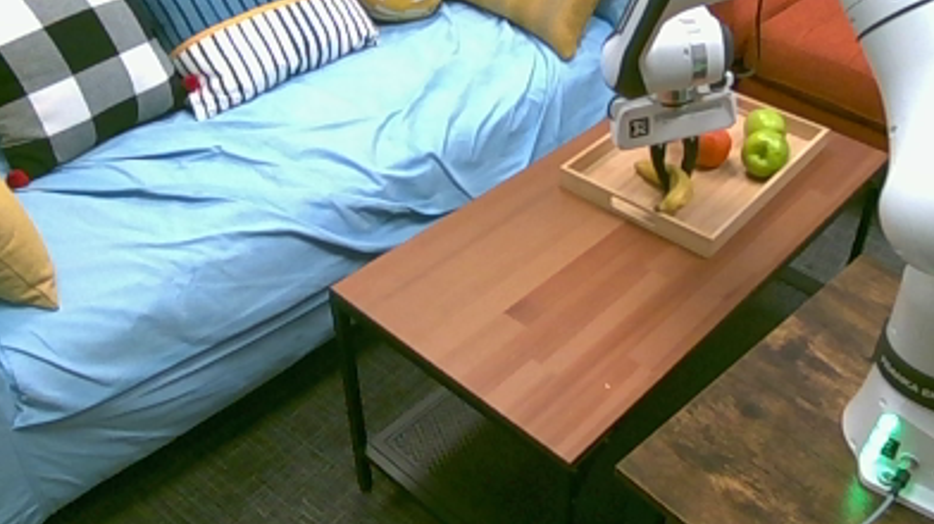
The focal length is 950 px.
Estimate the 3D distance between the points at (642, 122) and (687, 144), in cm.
9.4
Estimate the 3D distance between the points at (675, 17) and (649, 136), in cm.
31.9
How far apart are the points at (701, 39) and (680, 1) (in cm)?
15.0
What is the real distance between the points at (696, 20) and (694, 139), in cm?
24.8
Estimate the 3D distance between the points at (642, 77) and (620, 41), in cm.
5.7
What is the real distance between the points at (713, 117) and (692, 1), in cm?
36.5
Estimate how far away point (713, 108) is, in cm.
145.4
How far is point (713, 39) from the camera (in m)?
1.273
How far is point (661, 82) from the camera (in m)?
1.268
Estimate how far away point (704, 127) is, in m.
1.466
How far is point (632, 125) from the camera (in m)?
1.432
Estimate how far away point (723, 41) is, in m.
1.276
